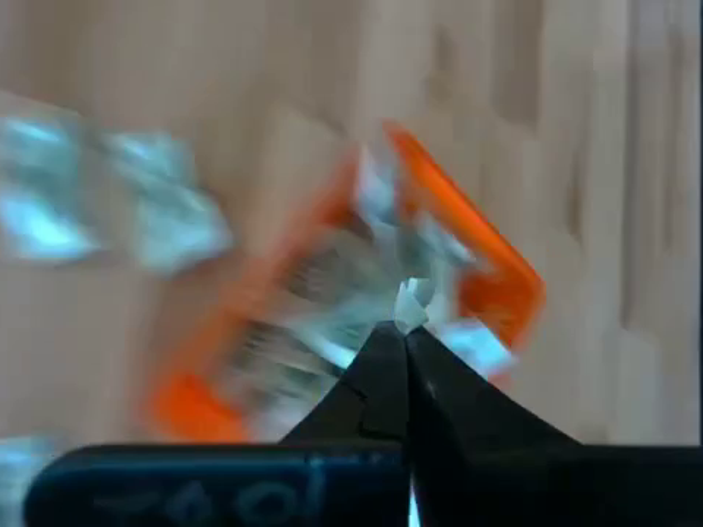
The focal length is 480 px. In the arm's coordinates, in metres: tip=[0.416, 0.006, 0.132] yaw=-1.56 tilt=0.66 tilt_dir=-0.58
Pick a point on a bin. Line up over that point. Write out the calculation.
Bin: pixel (478, 264)
Going straight down, the gripper lands at: (288, 353)
Gap right in the picture: about 0.093 m
Gap up in the picture: about 0.044 m
Picture right, in the arm's axes = (cos(yaw), sin(yaw)) = (cos(-1.56), sin(-1.56)) = (0.011, -1.000)
Picture up, in the arm's axes = (-sin(yaw), cos(yaw)) = (1.000, 0.011)
Move = gap right * picture right + gap up * picture up = 0.093 * (0.011, -1.000) + 0.044 * (1.000, 0.011) = (0.045, -0.093) m
Target = tip + move = (0.416, 0.006) + (0.045, -0.093) = (0.461, -0.087) m
Distance to move = sqrt(0.045^2 + (-0.093)^2) = 0.103 m
Lined up before the move (within 0.02 m)? 0.103 >= 0.02, so no
